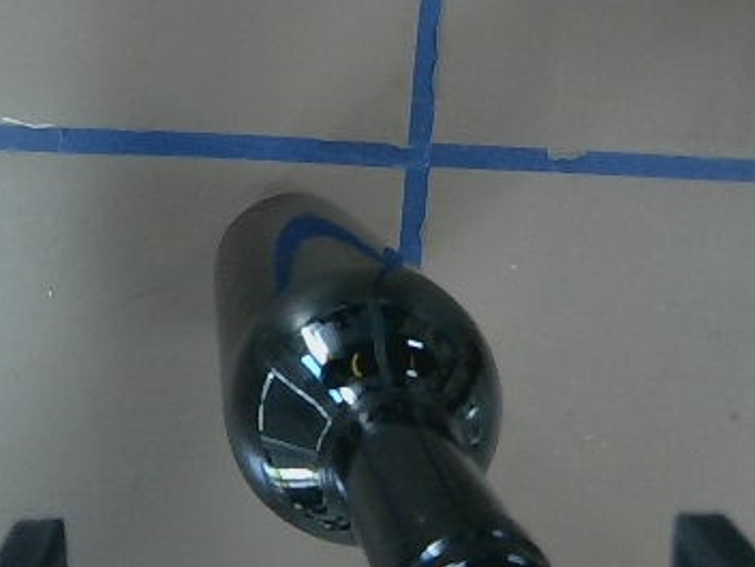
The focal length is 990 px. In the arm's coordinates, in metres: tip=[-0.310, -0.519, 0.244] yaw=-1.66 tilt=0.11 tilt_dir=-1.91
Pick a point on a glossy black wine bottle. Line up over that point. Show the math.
Glossy black wine bottle: pixel (358, 373)
Where the gripper would land: (302, 379)
Gap right in the image ≈ 0.013 m
Gap up in the image ≈ 0.003 m
Image right, in the arm's axes = (cos(yaw), sin(yaw)) = (cos(-1.66), sin(-1.66)) = (-0.089, -0.996)
Image up, in the arm's axes = (-sin(yaw), cos(yaw)) = (0.996, -0.089)
Move = gap right × image right + gap up × image up = 0.013 × (-0.089, -0.996) + 0.003 × (0.996, -0.089) = (0.002, -0.013) m
Goal = tip + move = (-0.310, -0.519) + (0.002, -0.013) = (-0.308, -0.532) m
Length of the move = √(0.002² + (-0.013)²) = 0.013 m
Lined up before moving (within 0.02 m)? 0.013 < 0.02, so yes
